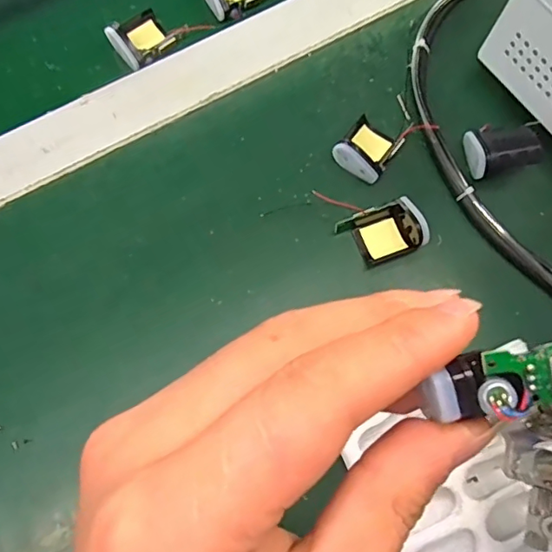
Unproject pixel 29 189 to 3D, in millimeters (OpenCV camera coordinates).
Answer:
(-170, -59, 355)

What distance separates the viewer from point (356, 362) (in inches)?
4.19

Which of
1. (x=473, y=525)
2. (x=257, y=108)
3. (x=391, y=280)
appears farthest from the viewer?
(x=257, y=108)

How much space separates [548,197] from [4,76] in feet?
1.339

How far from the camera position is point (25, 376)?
0.319 m

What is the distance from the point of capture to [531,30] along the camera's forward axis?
331 millimetres

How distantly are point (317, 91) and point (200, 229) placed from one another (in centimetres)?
14.0

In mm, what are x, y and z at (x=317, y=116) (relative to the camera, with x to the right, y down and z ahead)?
(30, -117, 380)

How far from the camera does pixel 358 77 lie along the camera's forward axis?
0.393 metres

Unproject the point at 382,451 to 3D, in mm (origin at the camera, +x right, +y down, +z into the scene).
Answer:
(25, 41, 121)

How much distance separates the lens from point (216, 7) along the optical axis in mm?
404

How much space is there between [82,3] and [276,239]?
0.253m

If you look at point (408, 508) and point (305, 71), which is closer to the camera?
point (408, 508)

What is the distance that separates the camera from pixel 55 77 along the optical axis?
1.287 ft

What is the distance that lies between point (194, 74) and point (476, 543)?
356 mm

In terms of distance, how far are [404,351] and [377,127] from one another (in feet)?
0.978

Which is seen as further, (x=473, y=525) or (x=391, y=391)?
(x=473, y=525)

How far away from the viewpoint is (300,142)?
1.227 feet

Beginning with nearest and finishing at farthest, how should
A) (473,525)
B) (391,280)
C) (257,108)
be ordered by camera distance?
1. (473,525)
2. (391,280)
3. (257,108)

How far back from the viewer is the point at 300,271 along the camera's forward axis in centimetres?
34.8

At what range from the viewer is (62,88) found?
1.285ft

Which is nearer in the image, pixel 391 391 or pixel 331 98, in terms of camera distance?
pixel 391 391

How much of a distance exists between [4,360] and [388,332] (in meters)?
0.286
